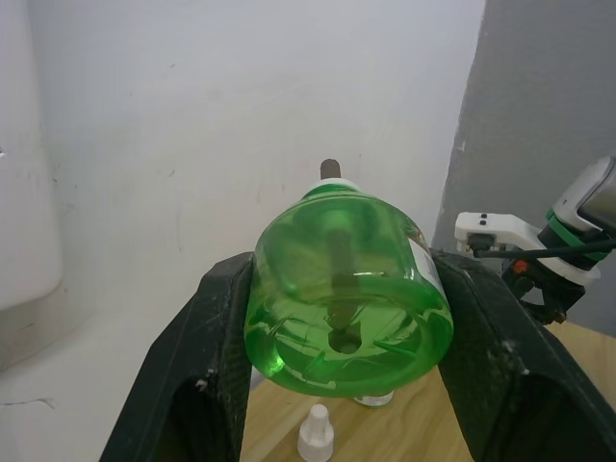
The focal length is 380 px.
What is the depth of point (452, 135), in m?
0.667
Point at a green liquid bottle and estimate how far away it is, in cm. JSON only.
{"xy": [349, 317], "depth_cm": 7.3}
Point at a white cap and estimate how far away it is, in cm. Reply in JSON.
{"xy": [315, 443], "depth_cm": 28.1}
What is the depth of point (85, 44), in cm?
17.3
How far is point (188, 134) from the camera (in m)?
0.232
